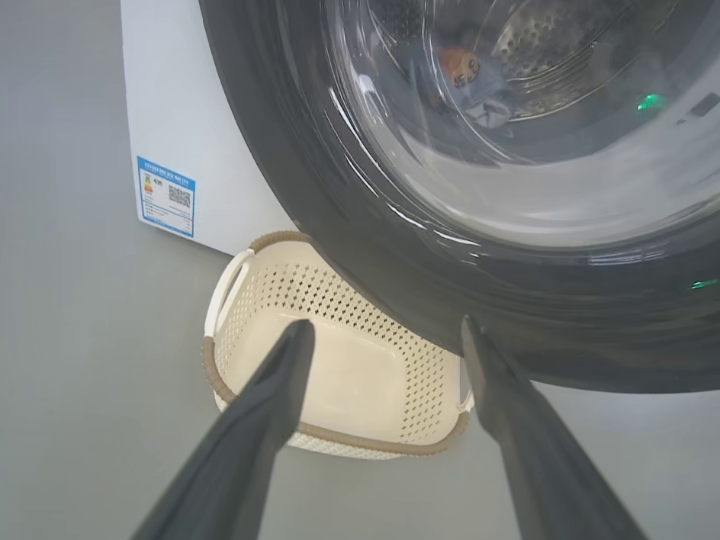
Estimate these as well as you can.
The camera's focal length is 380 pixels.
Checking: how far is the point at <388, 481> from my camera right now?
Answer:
45.7 centimeters.
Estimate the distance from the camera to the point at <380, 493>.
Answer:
The depth is 44.6 centimeters.
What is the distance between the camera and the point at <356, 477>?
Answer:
44.9 centimeters.
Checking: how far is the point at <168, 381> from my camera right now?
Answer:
That's 44.2 centimeters.
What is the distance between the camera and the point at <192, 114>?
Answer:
About 38.0 centimeters.
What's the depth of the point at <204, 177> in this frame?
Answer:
Around 43.9 centimeters.
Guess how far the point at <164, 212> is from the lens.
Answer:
It's about 49.7 centimeters away.
